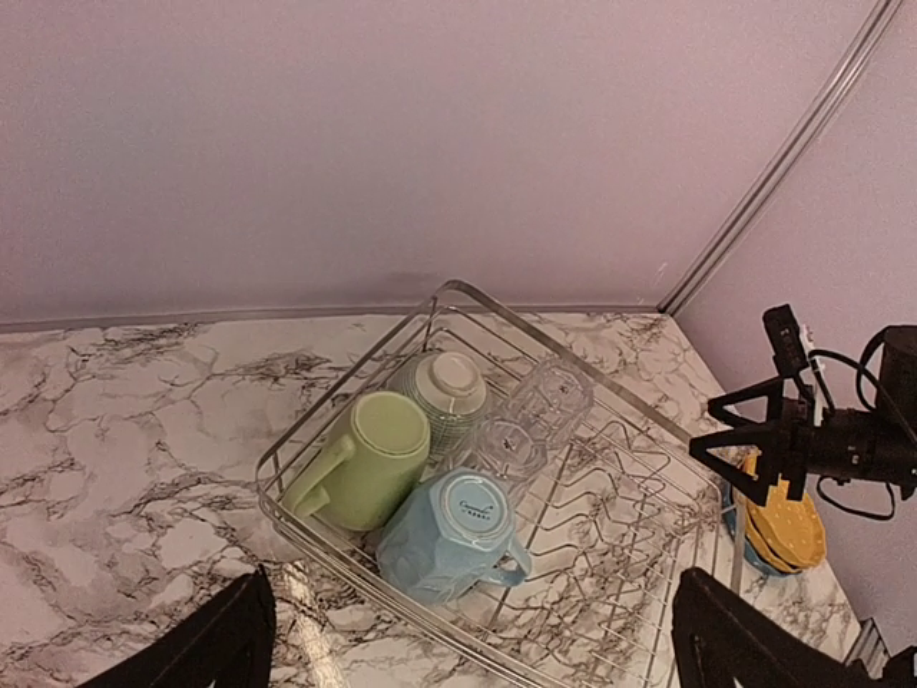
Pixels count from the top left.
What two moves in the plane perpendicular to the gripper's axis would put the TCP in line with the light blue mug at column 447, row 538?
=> 1.4 centimeters to the left and 13.3 centimeters down
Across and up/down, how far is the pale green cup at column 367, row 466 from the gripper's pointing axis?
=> 6.8 centimeters to the left and 11.2 centimeters down
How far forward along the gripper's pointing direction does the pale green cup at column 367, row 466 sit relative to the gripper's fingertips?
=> 19.1 centimeters
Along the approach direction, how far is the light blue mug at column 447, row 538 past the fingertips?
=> 14.6 centimeters
